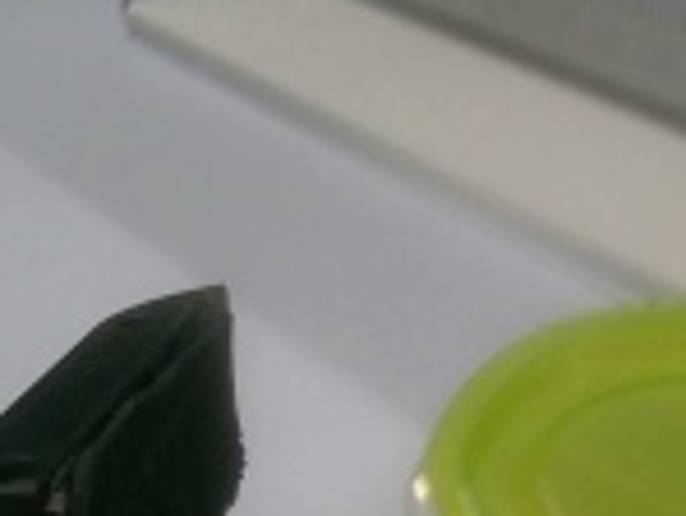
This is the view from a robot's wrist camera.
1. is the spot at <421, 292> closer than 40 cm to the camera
yes
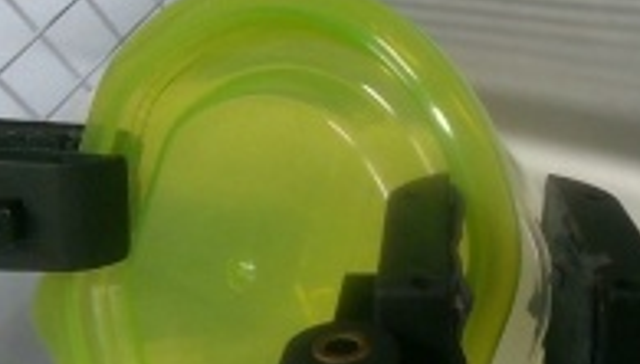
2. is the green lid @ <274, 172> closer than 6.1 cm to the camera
no
